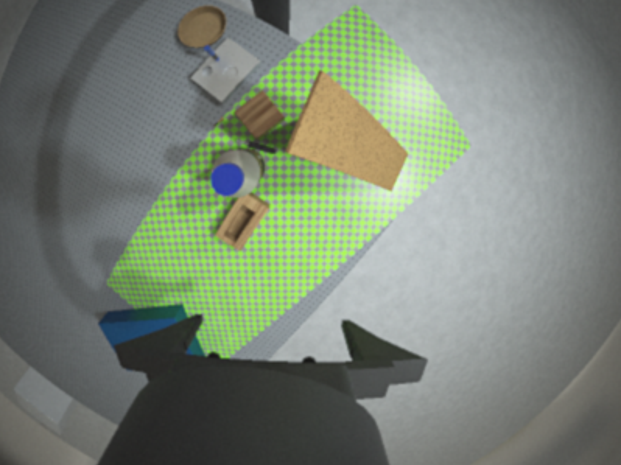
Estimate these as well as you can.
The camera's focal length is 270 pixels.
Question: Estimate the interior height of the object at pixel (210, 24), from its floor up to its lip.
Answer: 1.5 cm

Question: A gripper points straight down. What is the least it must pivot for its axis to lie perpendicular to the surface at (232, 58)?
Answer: 1 deg

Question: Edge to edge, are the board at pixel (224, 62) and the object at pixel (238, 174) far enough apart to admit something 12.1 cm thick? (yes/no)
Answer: no

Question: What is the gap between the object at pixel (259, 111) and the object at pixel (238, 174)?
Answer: 1.5 cm

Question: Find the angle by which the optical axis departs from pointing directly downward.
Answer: 20 deg

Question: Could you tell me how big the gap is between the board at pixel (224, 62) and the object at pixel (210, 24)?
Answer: 1.0 cm

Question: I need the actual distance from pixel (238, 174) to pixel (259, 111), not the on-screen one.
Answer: 11.8 cm

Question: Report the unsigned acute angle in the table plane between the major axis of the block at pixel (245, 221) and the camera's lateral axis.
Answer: 53 deg

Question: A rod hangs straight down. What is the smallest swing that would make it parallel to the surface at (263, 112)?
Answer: 90 deg

